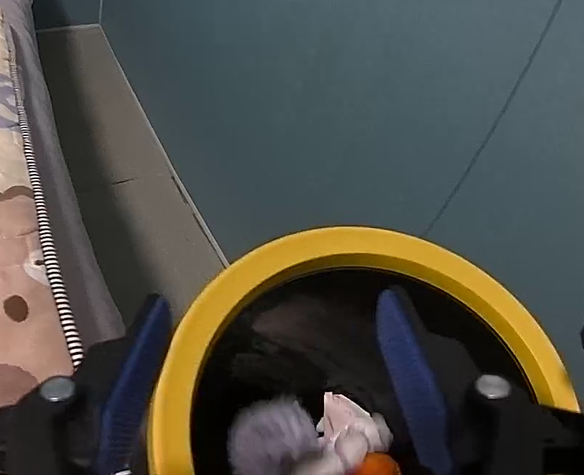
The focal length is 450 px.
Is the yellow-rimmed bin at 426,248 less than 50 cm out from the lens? Yes
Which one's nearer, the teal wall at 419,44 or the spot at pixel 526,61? The spot at pixel 526,61
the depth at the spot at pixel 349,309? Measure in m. 0.33 m
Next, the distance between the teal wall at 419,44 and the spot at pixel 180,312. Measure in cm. 65 cm
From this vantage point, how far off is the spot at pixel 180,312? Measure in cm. 84 cm
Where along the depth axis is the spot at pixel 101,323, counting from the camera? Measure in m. 0.31 m
